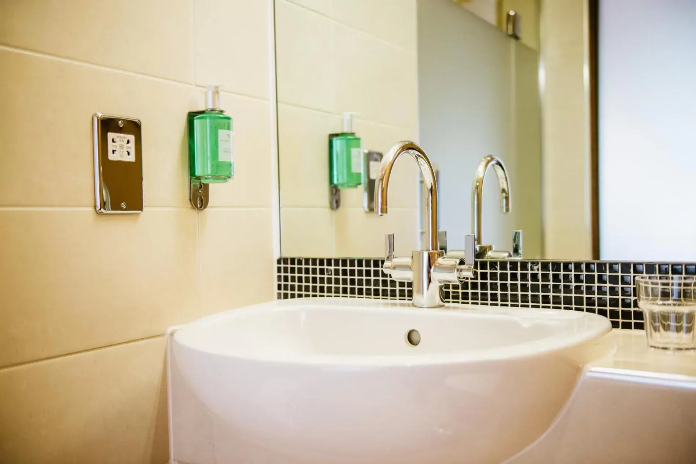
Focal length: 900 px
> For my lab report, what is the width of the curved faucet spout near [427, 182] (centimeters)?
Something like 11 centimeters.
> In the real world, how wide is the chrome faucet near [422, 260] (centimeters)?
14 centimeters or so.
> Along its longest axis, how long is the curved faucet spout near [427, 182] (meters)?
Maybe 0.18 meters.
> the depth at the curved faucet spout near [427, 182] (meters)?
Estimated at 1.52 meters.
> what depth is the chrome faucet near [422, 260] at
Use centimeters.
Somewhere near 149 centimeters.
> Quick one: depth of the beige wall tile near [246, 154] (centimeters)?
168 centimeters.
